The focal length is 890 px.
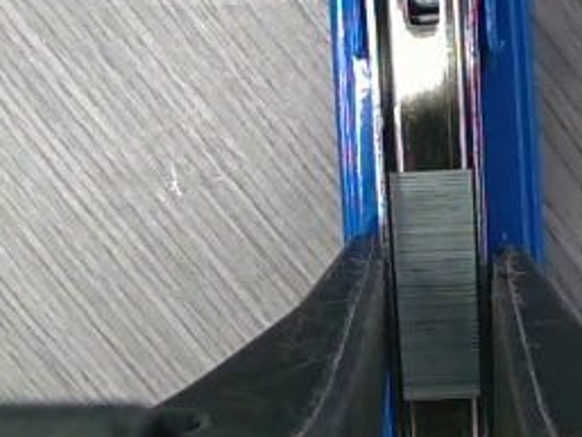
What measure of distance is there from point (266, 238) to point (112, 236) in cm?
2.8

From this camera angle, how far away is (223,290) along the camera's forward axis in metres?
0.169

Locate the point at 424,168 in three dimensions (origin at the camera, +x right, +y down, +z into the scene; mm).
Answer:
(20, -7, 129)

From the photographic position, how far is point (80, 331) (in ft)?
0.575

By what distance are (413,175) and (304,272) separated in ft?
0.137

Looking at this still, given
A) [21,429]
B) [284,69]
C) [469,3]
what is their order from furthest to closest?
[284,69] → [469,3] → [21,429]

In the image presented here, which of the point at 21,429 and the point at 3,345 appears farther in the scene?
the point at 3,345

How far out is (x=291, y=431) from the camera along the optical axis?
74mm

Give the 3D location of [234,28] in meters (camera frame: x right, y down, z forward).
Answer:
(-0.010, -0.033, 0.157)

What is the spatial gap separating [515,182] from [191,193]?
0.060 metres

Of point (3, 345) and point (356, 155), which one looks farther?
point (3, 345)

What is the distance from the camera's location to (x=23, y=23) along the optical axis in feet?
0.535

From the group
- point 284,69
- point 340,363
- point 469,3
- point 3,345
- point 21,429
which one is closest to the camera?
point 21,429

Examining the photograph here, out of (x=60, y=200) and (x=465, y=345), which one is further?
(x=60, y=200)

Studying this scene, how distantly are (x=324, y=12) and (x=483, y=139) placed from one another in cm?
3.9

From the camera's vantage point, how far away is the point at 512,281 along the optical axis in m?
0.119

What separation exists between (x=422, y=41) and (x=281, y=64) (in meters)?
0.037

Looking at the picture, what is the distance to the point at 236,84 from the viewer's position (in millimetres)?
159

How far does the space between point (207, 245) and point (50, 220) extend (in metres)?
0.029

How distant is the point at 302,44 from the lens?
0.509 ft

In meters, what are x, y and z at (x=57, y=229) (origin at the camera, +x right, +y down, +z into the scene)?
(-0.041, 0.002, 0.171)

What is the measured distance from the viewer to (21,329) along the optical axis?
17.7 cm

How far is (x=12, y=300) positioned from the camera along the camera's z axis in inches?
6.94
